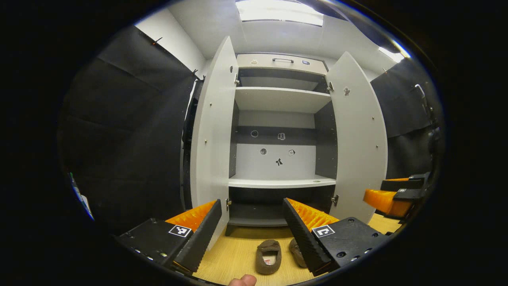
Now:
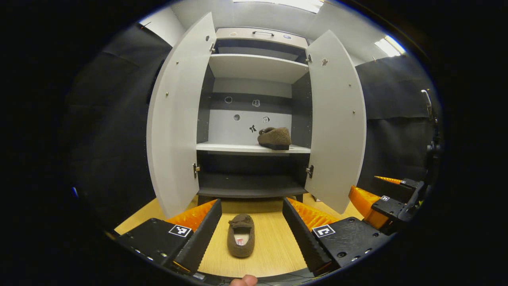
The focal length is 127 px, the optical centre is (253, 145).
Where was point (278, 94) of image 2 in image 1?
[301, 125]
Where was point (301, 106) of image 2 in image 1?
[324, 137]
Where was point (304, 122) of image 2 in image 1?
[328, 154]
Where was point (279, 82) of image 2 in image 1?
[302, 113]
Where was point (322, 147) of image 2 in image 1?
[347, 178]
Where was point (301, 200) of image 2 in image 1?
hidden
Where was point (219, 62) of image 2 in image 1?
[244, 95]
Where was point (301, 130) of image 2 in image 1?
[325, 162]
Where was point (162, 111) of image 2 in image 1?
[203, 158]
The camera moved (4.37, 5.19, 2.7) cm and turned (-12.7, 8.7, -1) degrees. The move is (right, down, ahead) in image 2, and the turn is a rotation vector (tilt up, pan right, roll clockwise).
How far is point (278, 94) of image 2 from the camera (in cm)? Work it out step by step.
In image 1: (301, 125)
Lens distortion: too large to triangulate
Depth by eye: about 73.9 cm
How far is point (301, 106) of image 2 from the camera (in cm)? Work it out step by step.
In image 1: (324, 137)
Lens distortion: too large to triangulate
Depth by eye: about 60.9 cm
